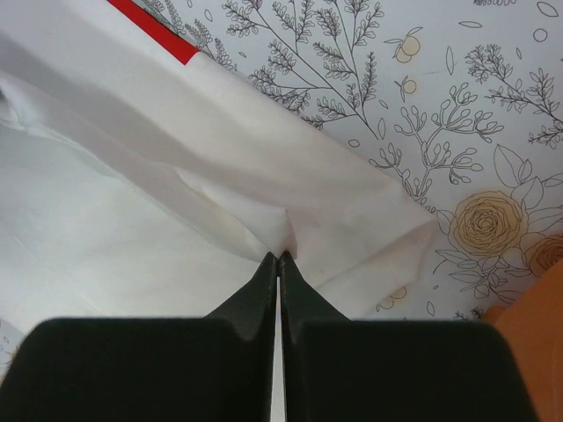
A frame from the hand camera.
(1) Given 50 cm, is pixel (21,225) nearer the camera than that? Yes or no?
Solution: Yes
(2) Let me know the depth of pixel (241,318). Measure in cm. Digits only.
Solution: 7.8
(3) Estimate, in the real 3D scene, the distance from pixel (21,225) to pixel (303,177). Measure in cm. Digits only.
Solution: 19.6
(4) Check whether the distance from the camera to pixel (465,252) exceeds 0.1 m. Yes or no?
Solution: Yes
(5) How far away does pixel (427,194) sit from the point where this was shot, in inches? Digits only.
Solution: 7.8
